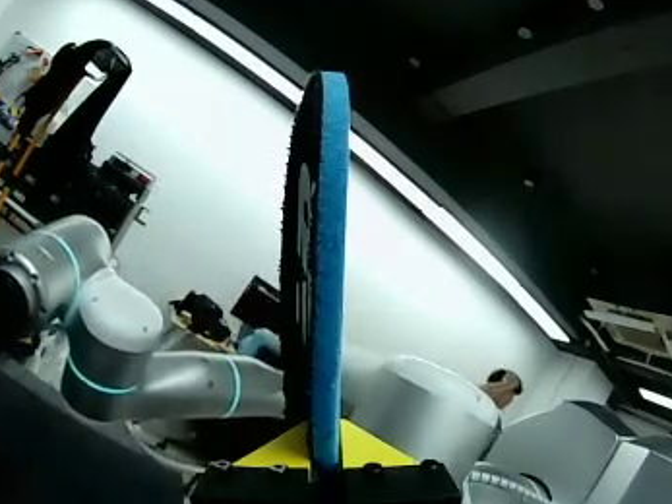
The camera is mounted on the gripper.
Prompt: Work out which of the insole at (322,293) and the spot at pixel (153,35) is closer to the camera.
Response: the insole at (322,293)

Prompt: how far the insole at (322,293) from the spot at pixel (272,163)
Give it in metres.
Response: about 3.18 m

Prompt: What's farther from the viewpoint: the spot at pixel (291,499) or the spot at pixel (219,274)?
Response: the spot at pixel (219,274)

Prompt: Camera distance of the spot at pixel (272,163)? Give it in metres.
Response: about 3.15 m

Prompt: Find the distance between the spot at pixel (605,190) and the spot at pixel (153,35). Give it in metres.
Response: about 3.80 m

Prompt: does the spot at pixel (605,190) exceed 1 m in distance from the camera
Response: yep

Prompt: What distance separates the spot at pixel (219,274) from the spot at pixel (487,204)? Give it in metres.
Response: about 2.36 m

